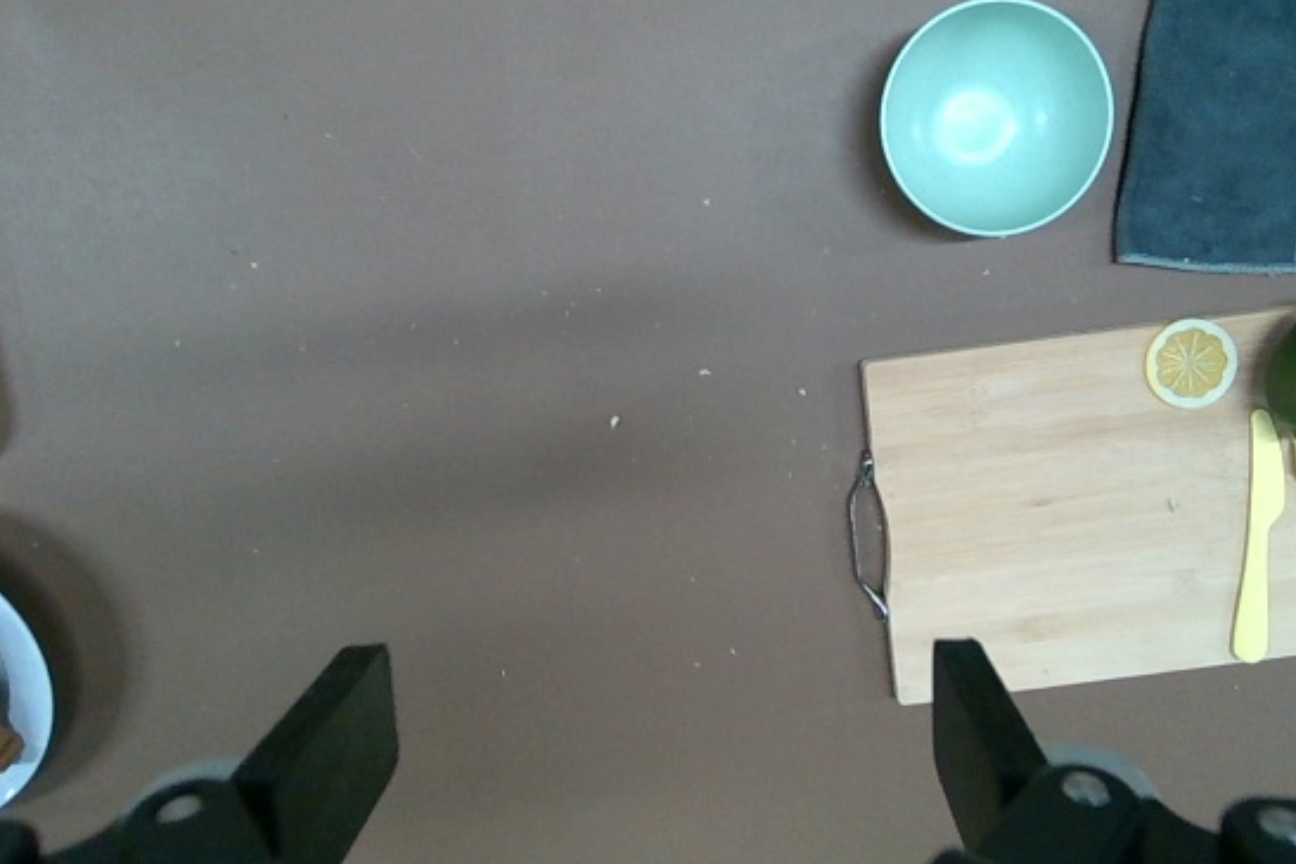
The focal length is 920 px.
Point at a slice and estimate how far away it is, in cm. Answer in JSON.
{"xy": [1190, 356], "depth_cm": 57.7}
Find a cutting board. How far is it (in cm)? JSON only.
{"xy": [1064, 510], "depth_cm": 59.4}
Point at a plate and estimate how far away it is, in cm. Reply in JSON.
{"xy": [1, 663], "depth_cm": 58.8}
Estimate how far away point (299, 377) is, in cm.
58.8
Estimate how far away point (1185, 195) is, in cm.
57.3
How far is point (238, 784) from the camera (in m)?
0.113
